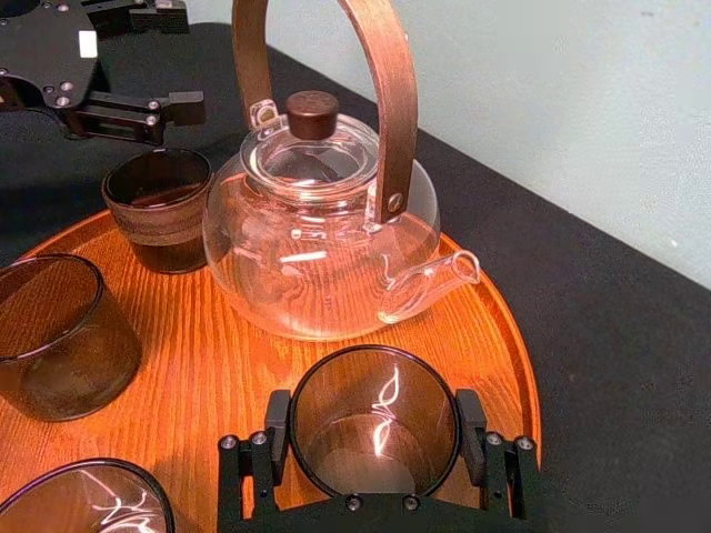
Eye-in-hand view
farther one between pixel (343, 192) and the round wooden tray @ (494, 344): The round wooden tray @ (494, 344).
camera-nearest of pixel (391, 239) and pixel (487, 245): Pixel (391, 239).
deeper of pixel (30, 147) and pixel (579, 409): Pixel (30, 147).
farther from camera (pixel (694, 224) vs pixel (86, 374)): Pixel (694, 224).
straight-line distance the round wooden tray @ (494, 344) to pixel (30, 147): 46.4 centimetres.
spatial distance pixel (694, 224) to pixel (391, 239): 22.2 centimetres.
